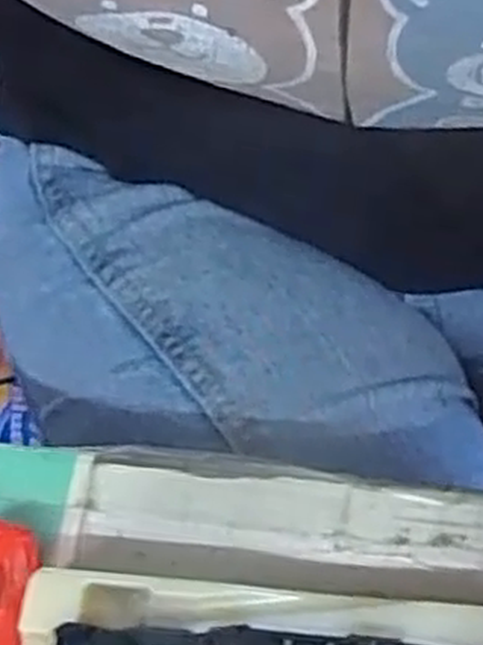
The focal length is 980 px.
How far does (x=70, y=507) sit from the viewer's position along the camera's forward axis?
11.20 inches

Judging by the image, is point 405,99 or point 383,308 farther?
point 383,308

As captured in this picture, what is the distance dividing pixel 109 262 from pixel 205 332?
0.155 ft

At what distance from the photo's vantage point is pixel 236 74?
10.34 inches

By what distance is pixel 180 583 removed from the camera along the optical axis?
25.0cm

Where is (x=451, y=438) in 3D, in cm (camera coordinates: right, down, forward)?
(7.5, 4.1, 34.1)

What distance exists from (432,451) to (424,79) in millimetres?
131

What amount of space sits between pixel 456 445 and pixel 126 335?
12.2 centimetres

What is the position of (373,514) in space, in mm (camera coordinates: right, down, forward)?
(37, 54, 268)

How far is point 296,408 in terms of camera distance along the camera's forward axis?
0.32 m

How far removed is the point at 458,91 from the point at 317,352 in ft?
0.36

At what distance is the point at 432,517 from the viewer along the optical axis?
265mm

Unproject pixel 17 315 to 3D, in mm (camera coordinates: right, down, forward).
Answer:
(-86, -1, 393)

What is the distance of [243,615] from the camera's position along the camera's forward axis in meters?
0.24

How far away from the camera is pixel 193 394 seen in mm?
328

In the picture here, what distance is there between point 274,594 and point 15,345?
0.19 m

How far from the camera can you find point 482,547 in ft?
0.85

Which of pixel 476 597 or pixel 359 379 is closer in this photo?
pixel 476 597

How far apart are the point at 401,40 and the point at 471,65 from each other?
20 millimetres

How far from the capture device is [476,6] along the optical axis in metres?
0.23
